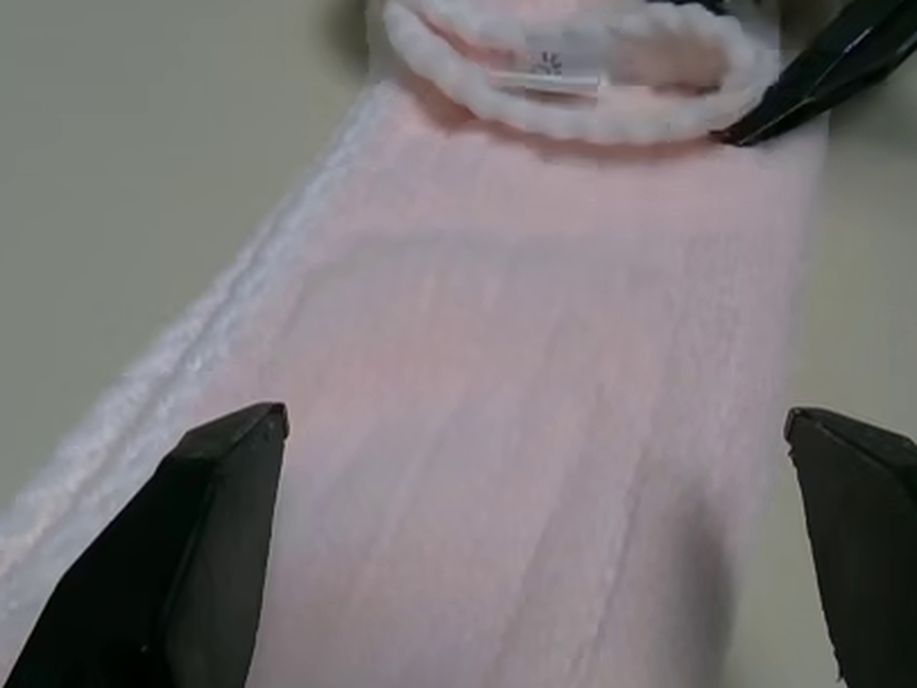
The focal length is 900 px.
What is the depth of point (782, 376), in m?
0.19
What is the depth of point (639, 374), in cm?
17.9
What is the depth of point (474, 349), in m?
0.18
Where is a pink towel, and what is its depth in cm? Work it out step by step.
Position in the image: (510, 311)
Opposite edges: (195, 304), (727, 627)
Size in pixels = sqrt((727 - 195)^2 + (627 - 304)^2) = 622 px
True size ≈ 12.4 cm
Distance = focal length * true size / size in pixels = 900 * 12.4 / 622 = 17.9 cm
